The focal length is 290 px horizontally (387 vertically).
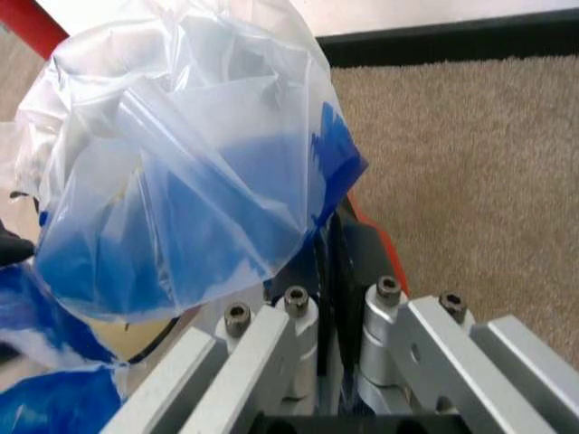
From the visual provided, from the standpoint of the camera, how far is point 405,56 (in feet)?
1.481

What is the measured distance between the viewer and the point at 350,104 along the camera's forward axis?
0.482 m

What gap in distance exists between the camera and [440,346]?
6.8 centimetres

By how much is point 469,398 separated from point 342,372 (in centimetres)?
5.0

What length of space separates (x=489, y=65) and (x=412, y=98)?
0.343 feet

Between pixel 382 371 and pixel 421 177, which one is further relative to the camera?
pixel 421 177

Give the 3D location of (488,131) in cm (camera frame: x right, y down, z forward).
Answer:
(26.9, -8.7, 38.7)

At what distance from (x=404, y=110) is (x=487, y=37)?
0.398 feet

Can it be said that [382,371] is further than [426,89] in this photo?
No

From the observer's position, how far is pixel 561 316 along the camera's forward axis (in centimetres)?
30.6

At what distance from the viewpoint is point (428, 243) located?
37.7 cm

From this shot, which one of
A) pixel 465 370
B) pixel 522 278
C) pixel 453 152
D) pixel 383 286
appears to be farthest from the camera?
pixel 453 152

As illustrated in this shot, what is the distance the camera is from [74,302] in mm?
115

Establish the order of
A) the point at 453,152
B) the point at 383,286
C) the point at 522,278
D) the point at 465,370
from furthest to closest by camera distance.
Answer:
the point at 453,152, the point at 522,278, the point at 383,286, the point at 465,370

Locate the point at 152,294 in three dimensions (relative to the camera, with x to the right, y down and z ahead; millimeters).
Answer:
(-52, 22, 113)

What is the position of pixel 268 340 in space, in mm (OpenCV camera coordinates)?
(-5, 22, 72)

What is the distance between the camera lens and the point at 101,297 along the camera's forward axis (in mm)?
114

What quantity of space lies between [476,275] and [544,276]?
64mm

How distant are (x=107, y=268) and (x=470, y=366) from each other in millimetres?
120

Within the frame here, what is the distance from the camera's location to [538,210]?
0.341m

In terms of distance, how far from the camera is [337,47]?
19.20 inches

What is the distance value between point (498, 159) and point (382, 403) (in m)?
0.383

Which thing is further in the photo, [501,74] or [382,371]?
[501,74]
